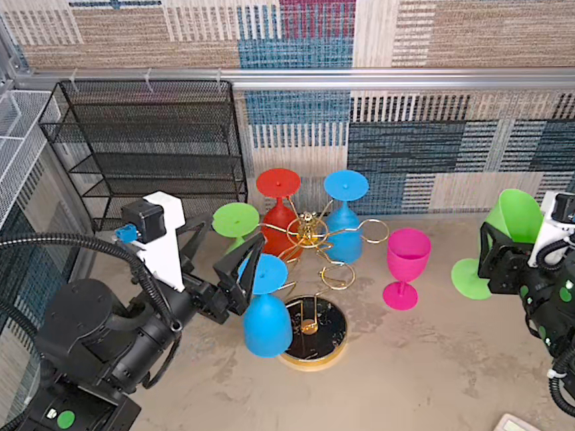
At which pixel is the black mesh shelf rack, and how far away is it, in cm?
(114, 142), 109.0 cm
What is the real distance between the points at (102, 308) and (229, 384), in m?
0.584
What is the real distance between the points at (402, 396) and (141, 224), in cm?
65.4
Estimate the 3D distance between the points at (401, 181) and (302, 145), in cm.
25.6
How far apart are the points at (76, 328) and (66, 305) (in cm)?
2.5
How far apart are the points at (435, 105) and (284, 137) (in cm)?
32.4
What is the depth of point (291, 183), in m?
0.863
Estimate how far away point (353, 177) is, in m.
0.873
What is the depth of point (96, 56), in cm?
93.4
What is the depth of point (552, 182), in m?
1.205
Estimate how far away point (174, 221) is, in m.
0.471
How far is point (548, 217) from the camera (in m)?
0.590
